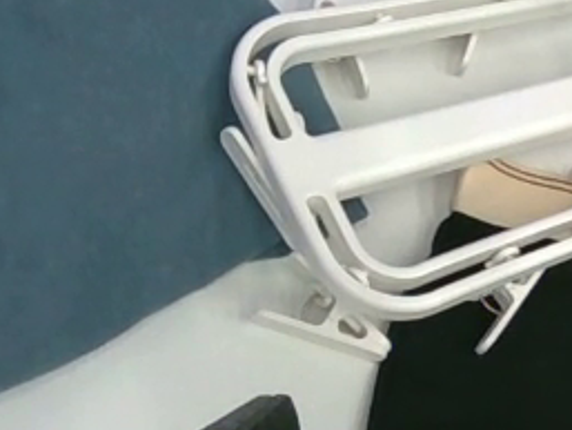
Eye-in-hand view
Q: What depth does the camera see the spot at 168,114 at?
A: About 38.9 centimetres
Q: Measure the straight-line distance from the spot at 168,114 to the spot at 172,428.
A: About 11.7 centimetres
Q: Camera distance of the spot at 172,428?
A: About 37.2 centimetres
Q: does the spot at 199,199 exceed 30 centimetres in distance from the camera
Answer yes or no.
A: Yes
